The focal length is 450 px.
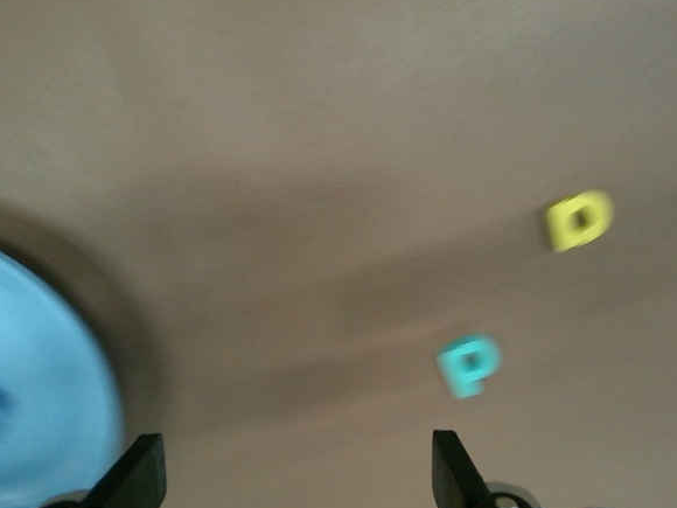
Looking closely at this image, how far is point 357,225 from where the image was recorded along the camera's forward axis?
0.729ft

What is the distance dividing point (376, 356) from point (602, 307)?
0.122 m

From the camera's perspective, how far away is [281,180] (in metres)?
0.215

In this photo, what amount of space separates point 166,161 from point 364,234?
100 mm

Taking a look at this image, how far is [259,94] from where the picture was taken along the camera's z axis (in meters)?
0.204

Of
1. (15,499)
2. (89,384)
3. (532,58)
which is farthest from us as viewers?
(15,499)

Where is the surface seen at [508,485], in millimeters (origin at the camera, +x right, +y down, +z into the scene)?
(103, 140, 270)

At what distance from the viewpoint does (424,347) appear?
0.794 ft

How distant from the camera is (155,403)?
9.73 inches

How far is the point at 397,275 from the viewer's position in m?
0.230

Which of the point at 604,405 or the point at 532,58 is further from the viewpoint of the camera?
the point at 604,405

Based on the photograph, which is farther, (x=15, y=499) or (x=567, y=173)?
(x=15, y=499)

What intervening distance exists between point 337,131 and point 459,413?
0.553 ft

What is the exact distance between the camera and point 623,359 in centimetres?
24.7

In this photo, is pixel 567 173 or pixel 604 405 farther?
pixel 604 405

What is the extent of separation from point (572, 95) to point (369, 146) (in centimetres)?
9.4

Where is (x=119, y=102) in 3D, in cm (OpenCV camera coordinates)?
(-9.9, -6.8, 20.3)

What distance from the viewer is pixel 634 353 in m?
0.247

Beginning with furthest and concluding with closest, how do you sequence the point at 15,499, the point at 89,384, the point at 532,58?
the point at 15,499
the point at 89,384
the point at 532,58

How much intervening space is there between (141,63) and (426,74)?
126 millimetres

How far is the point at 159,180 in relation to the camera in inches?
8.39

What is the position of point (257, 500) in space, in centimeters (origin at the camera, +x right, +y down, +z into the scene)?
(-4.9, 15.0, 26.8)

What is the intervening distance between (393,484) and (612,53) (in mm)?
251
